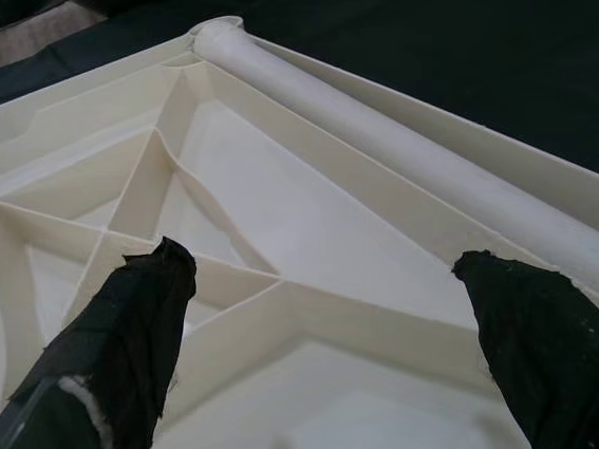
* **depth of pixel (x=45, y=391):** 2.2 inches
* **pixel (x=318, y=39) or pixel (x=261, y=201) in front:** pixel (x=261, y=201)
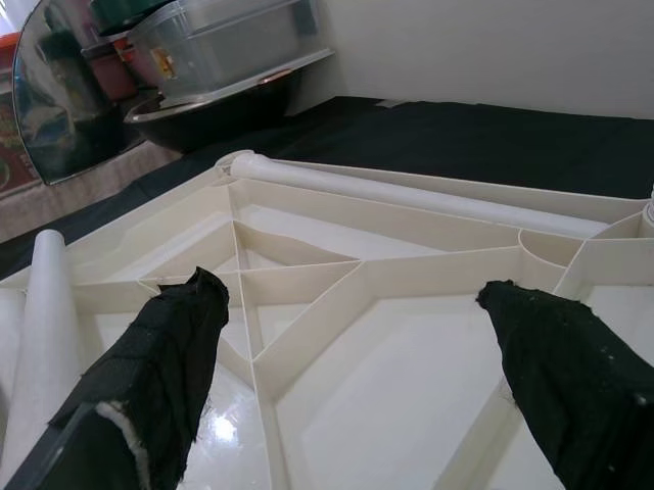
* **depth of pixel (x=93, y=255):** 16.4 inches
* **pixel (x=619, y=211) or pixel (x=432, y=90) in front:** pixel (x=619, y=211)
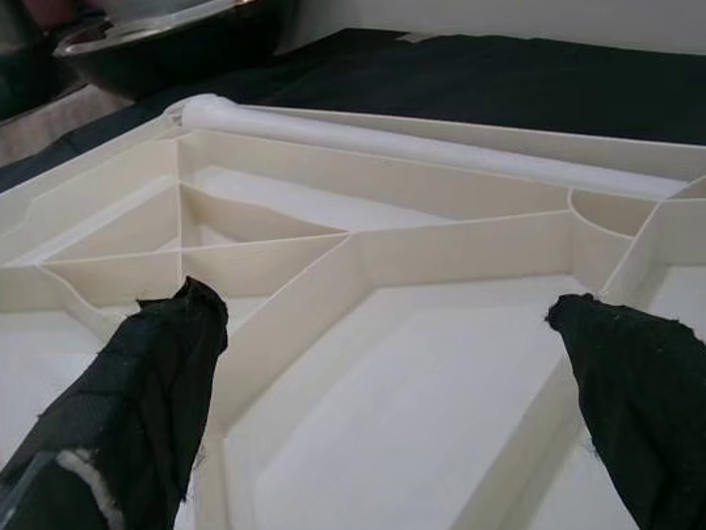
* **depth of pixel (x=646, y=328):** 3.0 inches
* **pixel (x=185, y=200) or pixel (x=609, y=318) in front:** pixel (x=609, y=318)
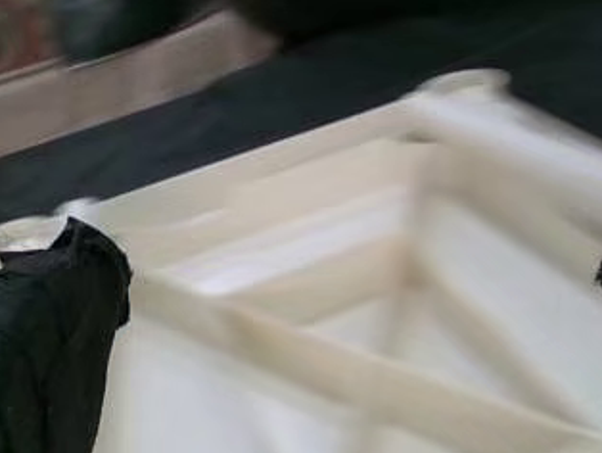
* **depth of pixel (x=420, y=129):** 20.8 inches
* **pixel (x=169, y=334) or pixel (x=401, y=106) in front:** pixel (x=169, y=334)
